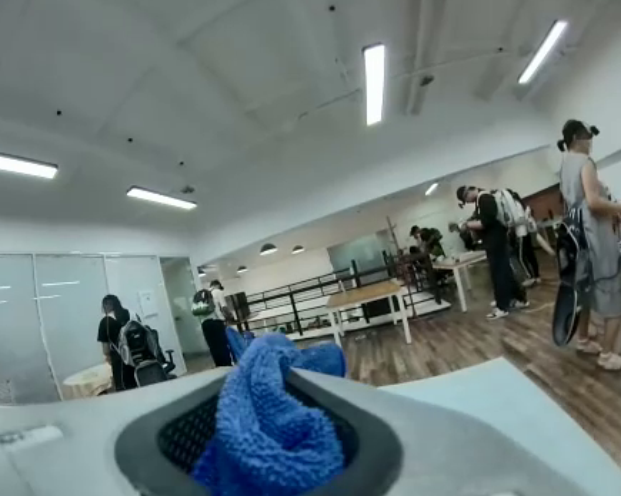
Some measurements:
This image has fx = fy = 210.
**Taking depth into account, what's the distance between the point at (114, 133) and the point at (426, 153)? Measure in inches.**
Roughly 192.7 inches.

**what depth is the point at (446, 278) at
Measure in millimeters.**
4549 millimeters from the camera.

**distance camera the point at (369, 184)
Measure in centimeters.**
It's 382.4 centimeters away.

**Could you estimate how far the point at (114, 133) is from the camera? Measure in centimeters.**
That's 195.3 centimeters.

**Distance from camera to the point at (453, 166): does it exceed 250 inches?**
No

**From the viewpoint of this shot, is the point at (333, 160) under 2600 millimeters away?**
No

